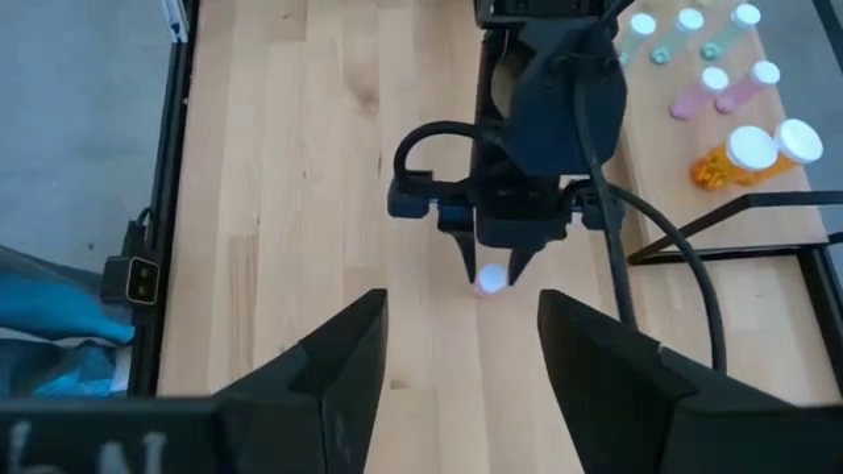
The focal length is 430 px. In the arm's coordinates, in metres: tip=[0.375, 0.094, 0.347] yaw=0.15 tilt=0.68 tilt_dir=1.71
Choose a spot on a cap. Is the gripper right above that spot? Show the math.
Cap: pixel (490, 279)
Going straight down, the gripper lands at: (427, 359)
Error right in the picture ≈ 0.060 m
Error up in the picture ≈ 0.073 m
Picture right, in the arm's axes = (cos(yaw), sin(yaw)) = (cos(0.15), sin(0.15)) = (0.989, 0.149)
Picture up, in the arm's axes = (-sin(yaw), cos(yaw)) = (-0.149, 0.989)
Move = error right * picture right + error up * picture up = 0.060 * (0.989, 0.149) + 0.073 * (-0.149, 0.989) = (0.048, 0.081) m
Target = tip + move = (0.375, 0.094) + (0.048, 0.081) = (0.423, 0.175) m
Length of the move = sqrt(0.048^2 + 0.081^2) = 0.094 m
Lined up (within 0.02 m)? 0.094 >= 0.02, so no
